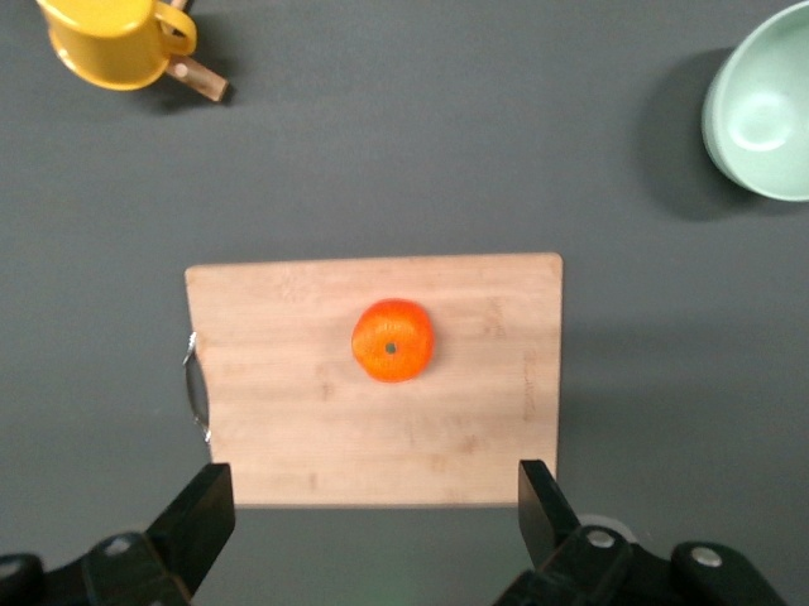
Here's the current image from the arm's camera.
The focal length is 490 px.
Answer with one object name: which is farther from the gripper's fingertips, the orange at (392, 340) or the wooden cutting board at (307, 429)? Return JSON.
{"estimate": "wooden cutting board"}

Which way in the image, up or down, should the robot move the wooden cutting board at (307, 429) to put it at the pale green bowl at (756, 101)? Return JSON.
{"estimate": "up"}

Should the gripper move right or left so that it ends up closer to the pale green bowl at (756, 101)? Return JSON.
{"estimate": "right"}

